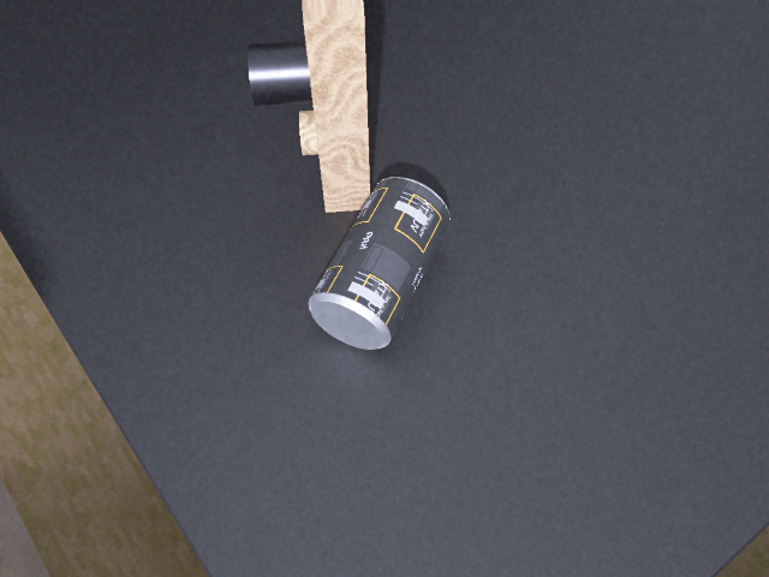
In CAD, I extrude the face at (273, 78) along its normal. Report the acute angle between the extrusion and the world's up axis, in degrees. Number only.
56
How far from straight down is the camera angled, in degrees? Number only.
31
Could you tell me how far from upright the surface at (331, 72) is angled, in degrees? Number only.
0
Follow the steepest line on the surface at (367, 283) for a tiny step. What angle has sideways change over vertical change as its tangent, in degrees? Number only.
78
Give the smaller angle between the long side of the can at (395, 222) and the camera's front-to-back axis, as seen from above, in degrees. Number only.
25
